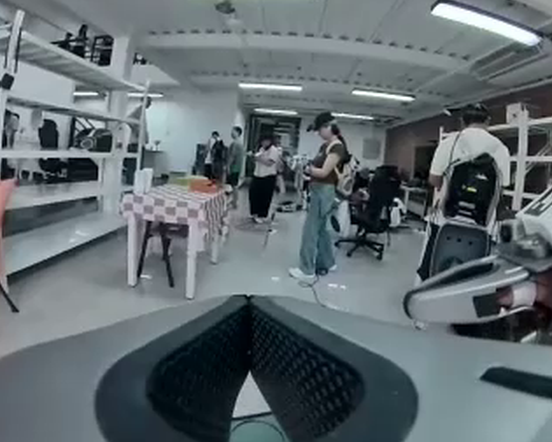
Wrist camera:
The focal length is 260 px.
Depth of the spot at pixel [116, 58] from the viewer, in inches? around 110.3 in
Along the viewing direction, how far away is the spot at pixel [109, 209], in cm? around 328.8 cm
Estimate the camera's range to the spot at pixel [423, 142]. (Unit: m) around 5.122 m
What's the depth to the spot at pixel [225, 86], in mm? around 4530 mm
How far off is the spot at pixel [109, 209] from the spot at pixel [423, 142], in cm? around 594.5 cm
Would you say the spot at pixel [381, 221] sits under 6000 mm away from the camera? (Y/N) Y
